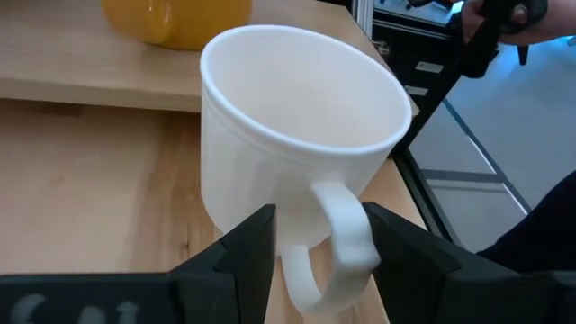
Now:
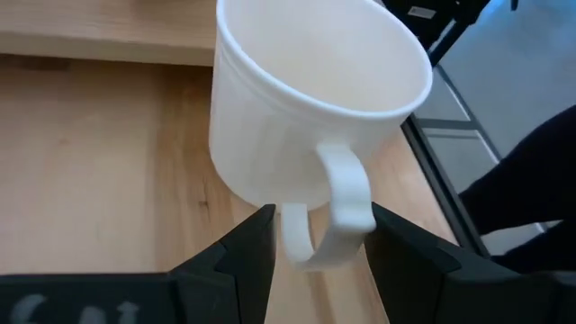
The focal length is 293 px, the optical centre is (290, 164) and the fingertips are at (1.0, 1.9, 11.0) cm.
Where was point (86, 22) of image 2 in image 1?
[95, 72]
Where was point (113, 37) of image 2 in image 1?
[118, 85]
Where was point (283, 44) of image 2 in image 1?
[268, 90]
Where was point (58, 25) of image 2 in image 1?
[70, 74]
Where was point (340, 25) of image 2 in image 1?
[322, 73]
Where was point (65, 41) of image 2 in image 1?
[71, 88]
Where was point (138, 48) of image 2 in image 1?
[141, 95]
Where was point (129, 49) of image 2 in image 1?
[132, 97]
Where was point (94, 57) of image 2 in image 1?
[97, 102]
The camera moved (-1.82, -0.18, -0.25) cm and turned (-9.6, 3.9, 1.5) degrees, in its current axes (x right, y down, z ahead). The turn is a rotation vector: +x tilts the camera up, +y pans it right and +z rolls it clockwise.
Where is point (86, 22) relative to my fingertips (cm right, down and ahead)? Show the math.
Same point in image 1: (95, 72)
Lens distortion: small
Without the rotation = (95, 72) rotated by (9.6, -3.9, -1.5) degrees = (46, 14)
Shift in x = 46 - 86 = -40 px
Pixels from centre = 46 - 290 = -244 px
Depth = (focal length · move right - pixels from centre · move ahead) / shift = (293 · (-1.82) - (-244) · (-0.25)) / (-40) = (-533.26 - 61) / (-40) = -594.26 / (-40) = 14.9 cm
Right of the camera ≈ -10.6 cm
Down from the camera ≈ -7.3 cm
From the fingertips = (right, down, depth) - fingertips = (-10.6, -7.3, 14.9) - (1.0, 1.9, 11.0) = (-11.6, -9.2, 3.9) cm
Between the fingers? no
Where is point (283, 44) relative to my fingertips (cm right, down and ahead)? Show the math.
Same point in image 1: (268, 90)
Lens distortion: small
Without the rotation = (268, 90) rotated by (9.6, -3.9, -1.5) degrees = (243, 35)
Shift in x = 243 - 283 = -40 px
Pixels from centre = 243 - 290 = -47 px
Depth = (focal length · move right - pixels from centre · move ahead) / shift = (293 · (-1.82) - (-47) · (-0.25)) / (-40) = (-533.26 - 11.75) / (-40) = -545.01 / (-40) = 13.6 cm
Right of the camera = (x - centre x) · depth / focal length = (283 - 290) · 13.6 / 293 = -0.3 cm
Down from the camera = (y - centre y) · depth / focal length = (44 - 164) · 13.6 / 293 = -5.6 cm
From the fingertips = (right, down, depth) - fingertips = (-0.3, -5.6, 13.6) - (1.0, 1.9, 11.0) = (-1.3, -7.5, 2.6) cm
Between the fingers? no
